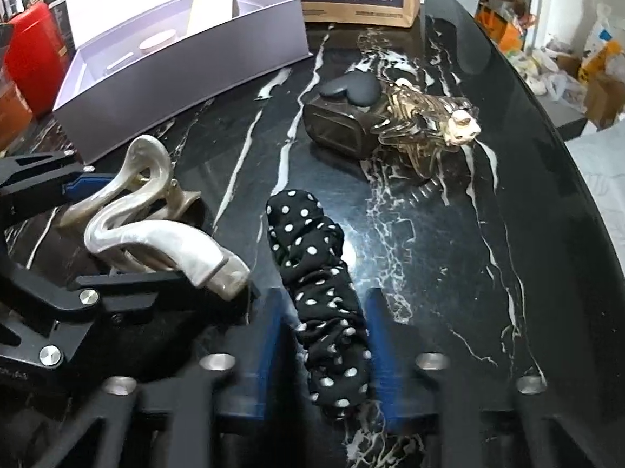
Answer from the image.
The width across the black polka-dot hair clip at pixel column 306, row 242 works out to 0.02 metres.
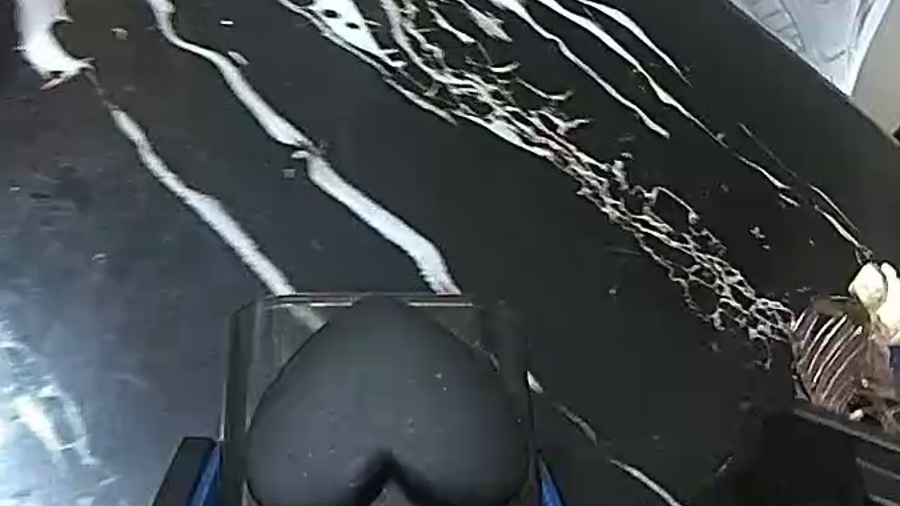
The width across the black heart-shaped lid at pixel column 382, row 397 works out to 0.03 metres.
